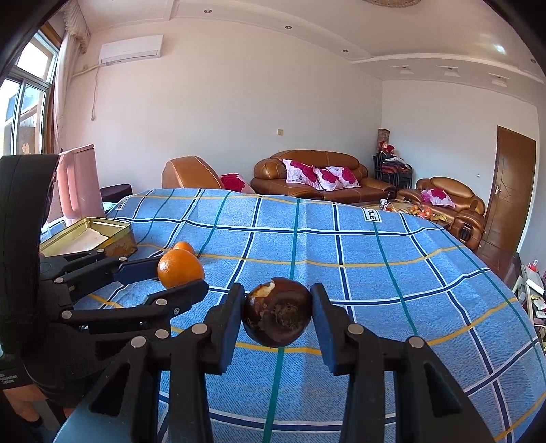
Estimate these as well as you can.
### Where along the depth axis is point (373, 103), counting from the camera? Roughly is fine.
333 cm

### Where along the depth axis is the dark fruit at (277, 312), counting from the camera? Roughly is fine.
10 cm

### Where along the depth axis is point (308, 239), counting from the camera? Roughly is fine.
37 cm

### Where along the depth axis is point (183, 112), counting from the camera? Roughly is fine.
201 cm

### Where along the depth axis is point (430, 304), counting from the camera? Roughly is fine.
21 cm

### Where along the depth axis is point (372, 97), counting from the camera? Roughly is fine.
326 cm

